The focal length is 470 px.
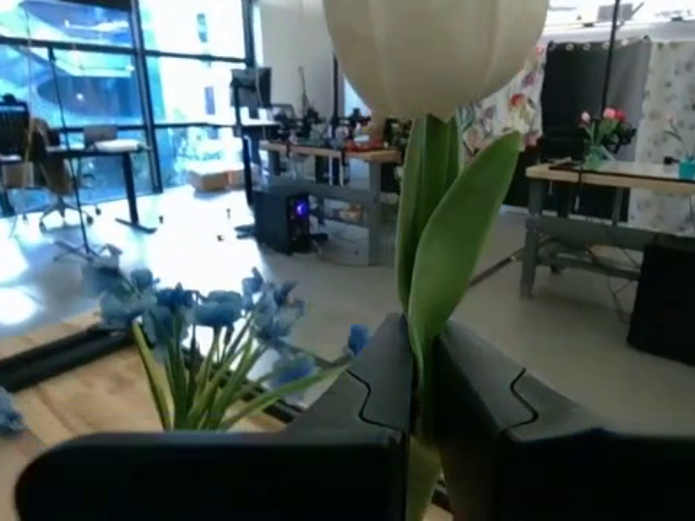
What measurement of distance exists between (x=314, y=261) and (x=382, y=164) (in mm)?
906

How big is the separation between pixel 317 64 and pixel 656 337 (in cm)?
357.0

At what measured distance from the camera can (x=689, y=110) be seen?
3.049 meters

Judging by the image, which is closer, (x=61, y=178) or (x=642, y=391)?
(x=642, y=391)

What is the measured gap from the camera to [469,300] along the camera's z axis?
3055 mm

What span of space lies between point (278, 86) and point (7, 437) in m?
4.500

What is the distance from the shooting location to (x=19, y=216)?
14.498 feet

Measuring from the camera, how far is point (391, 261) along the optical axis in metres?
3.635

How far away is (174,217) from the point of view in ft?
15.008

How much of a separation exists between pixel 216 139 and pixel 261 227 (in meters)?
1.843

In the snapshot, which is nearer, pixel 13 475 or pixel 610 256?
pixel 13 475

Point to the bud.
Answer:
[430, 52]

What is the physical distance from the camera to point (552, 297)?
3053mm

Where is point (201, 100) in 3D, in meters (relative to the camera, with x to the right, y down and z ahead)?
(-1.536, -1.703, 5.103)

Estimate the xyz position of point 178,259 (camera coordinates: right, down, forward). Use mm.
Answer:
(-1253, -7, 3620)

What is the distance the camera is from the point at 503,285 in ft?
10.689

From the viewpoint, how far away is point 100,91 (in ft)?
14.717

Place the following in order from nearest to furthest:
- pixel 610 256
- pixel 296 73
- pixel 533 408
pixel 533 408 < pixel 610 256 < pixel 296 73
